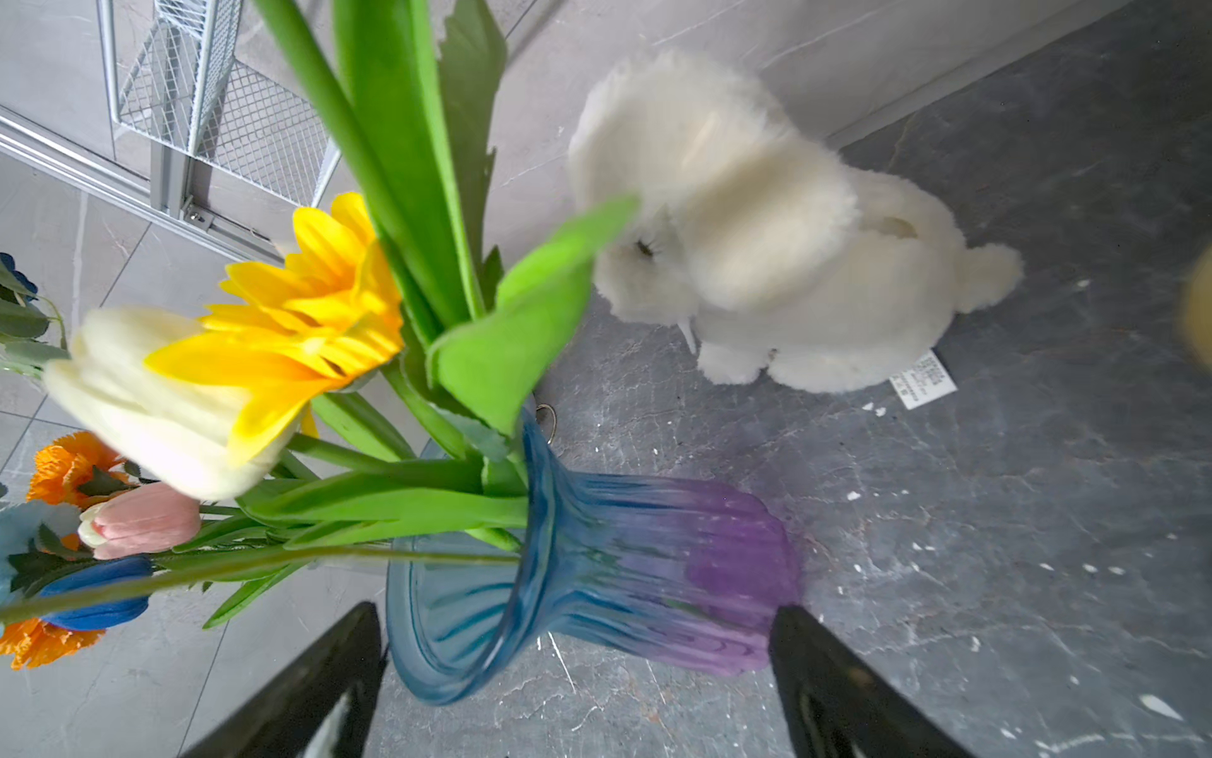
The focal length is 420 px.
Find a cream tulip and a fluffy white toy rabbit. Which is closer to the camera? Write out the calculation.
Cream tulip: pixel (151, 408), depth: about 8.0 cm
Fluffy white toy rabbit: pixel (755, 249), depth: about 15.7 cm
Depths: 8.0 < 15.7
Answer: cream tulip
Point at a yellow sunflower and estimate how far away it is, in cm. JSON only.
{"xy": [307, 315], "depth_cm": 9.1}
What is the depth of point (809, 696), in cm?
8.4
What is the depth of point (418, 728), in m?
0.48
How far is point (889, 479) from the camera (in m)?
0.25
